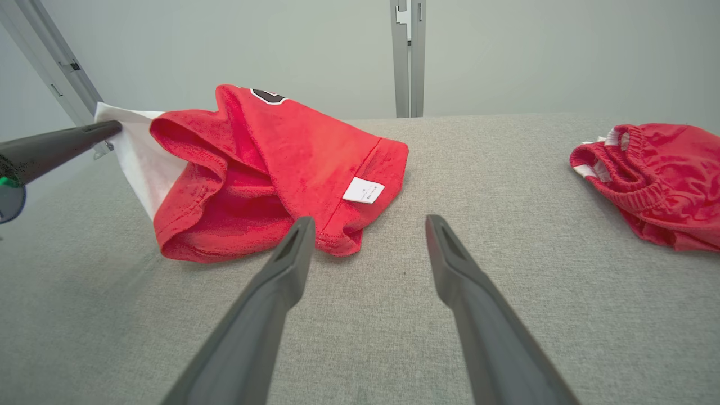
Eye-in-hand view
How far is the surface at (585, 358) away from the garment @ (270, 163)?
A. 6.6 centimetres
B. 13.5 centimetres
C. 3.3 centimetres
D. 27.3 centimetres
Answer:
D
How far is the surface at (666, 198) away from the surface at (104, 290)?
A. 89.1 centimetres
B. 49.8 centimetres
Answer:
B
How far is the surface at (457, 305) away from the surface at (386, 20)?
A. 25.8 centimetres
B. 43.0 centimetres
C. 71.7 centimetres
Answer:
C
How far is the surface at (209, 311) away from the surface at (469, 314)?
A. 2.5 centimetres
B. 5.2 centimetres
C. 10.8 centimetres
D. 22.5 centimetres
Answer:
D
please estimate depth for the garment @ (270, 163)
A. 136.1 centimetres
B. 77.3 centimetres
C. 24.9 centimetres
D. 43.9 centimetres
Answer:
C
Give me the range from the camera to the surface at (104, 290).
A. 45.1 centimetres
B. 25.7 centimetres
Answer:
B
